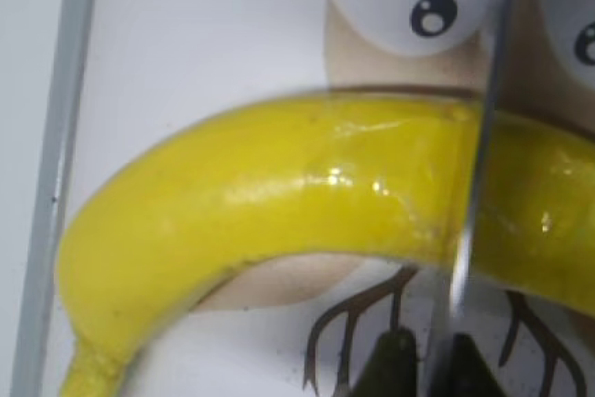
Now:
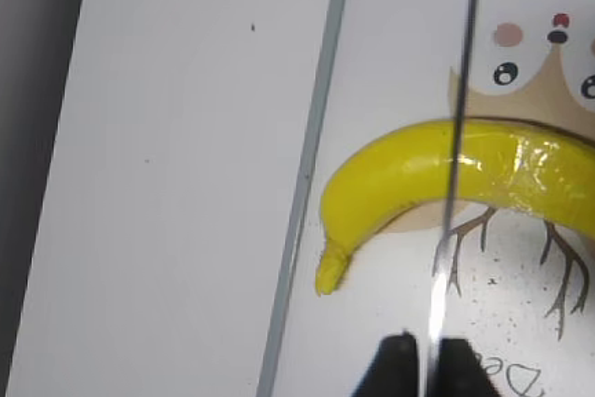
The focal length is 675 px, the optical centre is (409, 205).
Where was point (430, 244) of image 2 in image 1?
[296, 331]
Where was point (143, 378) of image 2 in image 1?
out of view
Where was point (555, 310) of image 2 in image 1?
out of view
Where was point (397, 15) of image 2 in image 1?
out of view
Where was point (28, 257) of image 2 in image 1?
out of view
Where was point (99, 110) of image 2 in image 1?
out of view
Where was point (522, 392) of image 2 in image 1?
out of view
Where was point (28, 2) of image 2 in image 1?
out of view
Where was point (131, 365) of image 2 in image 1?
out of view
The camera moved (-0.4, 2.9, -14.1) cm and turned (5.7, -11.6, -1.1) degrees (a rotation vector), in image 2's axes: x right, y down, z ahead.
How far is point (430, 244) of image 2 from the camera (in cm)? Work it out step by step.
Same point in image 1: (296, 331)
Lens distortion: small
Corrected for the turn = (296, 331) rotated by (-5.7, 11.6, 1.1) degrees = (430, 399)
Disparity in y = 399 - 244 = 155 px
Pixels from centre = 399 - 205 = 194 px
Depth = (focal length * move down - pixels from centre * move ahead) / disparity = (675 * 2.9 - 194 * (-14.1)) / 155 = (1957.5 - (-2735.4)) / 155 = 4692.9 / 155 = 30.3 cm
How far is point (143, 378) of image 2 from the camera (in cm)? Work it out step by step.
Same point in image 1: out of view, so can't triangulate
Depth by eye ~ 35.3 cm
